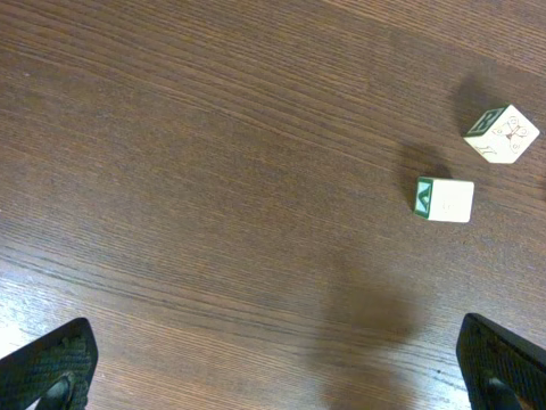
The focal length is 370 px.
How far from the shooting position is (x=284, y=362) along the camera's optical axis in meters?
0.312

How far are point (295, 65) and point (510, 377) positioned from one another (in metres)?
0.256

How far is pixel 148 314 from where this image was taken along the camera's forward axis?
30.6 cm

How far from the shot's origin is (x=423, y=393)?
316 millimetres

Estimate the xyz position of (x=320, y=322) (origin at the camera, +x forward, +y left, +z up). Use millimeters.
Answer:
(308, -40, -99)

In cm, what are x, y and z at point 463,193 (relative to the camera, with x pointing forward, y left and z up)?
(26.5, -13.8, 0.9)

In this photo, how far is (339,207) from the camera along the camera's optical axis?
29.7cm

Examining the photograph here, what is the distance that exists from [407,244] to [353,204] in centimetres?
5.7

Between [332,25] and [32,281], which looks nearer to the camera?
[332,25]

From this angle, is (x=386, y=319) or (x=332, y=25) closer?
(x=332, y=25)

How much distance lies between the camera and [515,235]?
30.1 cm

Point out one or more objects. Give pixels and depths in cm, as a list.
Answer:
- green-faced cube (446, 199): 26.6 cm

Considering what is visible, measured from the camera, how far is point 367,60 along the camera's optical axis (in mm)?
284

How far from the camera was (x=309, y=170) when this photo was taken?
29.3 centimetres

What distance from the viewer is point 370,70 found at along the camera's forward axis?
11.22 inches

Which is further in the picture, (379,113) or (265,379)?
(265,379)

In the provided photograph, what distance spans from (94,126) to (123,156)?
0.031 meters

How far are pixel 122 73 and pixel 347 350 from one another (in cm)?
28.7
